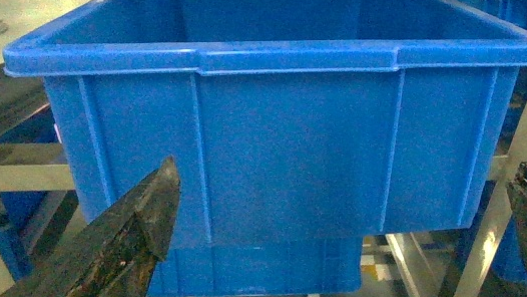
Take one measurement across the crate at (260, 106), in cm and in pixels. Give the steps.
Real size ≈ 30.9 cm
Edges: (51, 106), (506, 106)
Size in pixels = 506 - 51 = 455 px
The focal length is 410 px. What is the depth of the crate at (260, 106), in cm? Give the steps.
Depth = focal length · real size / size in pixels = 410 · 30.9 / 455 = 27.8 cm
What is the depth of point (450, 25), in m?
0.384
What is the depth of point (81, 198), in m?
0.292
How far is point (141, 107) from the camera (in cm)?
25.8
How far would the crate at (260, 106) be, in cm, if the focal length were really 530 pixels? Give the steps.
Depth = focal length · real size / size in pixels = 530 · 30.9 / 455 = 36.0 cm
